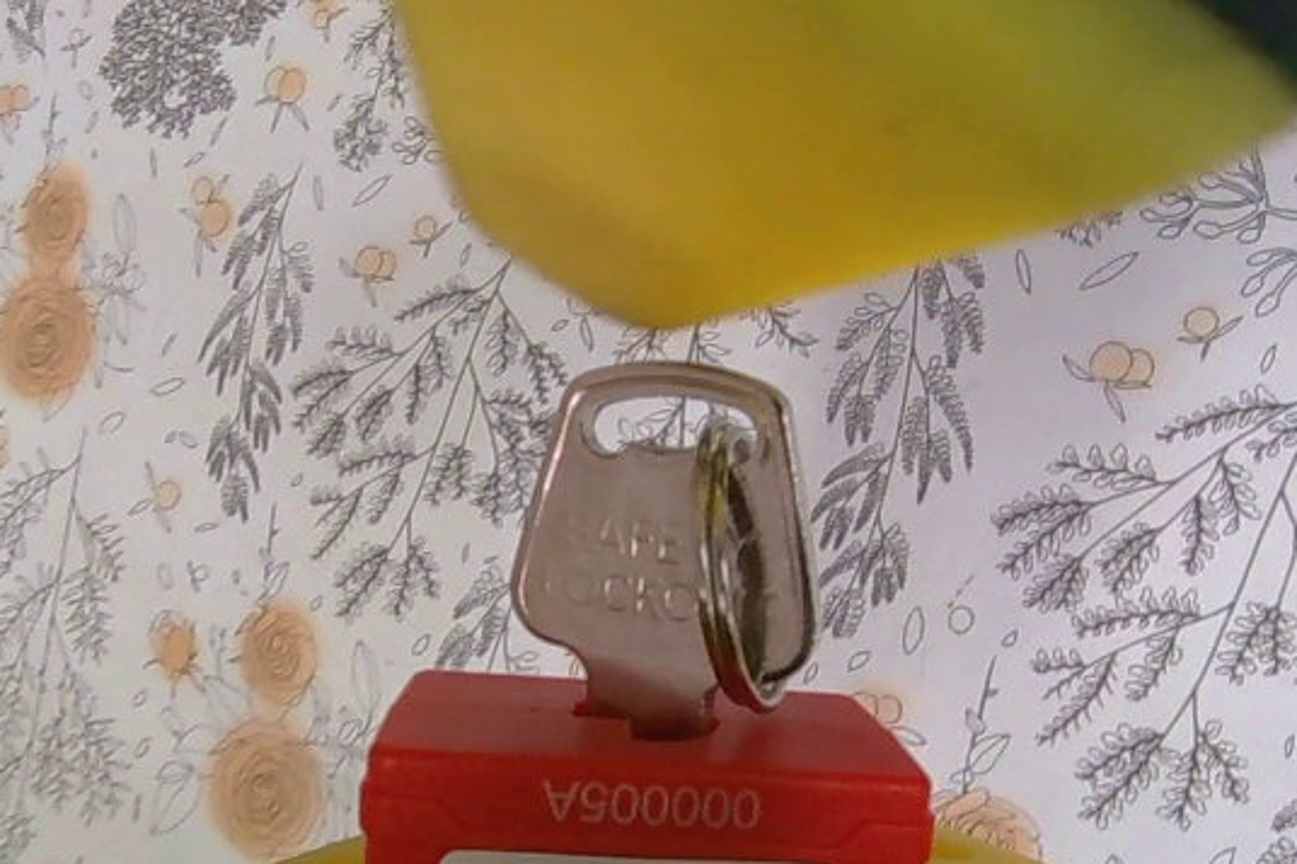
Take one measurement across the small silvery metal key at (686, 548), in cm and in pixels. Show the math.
Physical size: about 2.1 cm
Endpoints: (519, 558), (806, 542)
Apparent size = sqrt((806 - 519)^2 + (558 - 542)^2) = 287 px
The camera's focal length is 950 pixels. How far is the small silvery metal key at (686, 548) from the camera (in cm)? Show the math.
Distance = focal length * physical size / apparent size = 950 * 2.1 / 287 = 7.0 cm
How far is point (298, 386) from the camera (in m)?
0.29
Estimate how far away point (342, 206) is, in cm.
28.5
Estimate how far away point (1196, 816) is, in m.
0.21
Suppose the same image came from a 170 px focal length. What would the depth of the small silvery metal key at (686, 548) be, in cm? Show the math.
Distance = focal length * physical size / apparent size = 170 * 2.1 / 287 = 1.2 cm
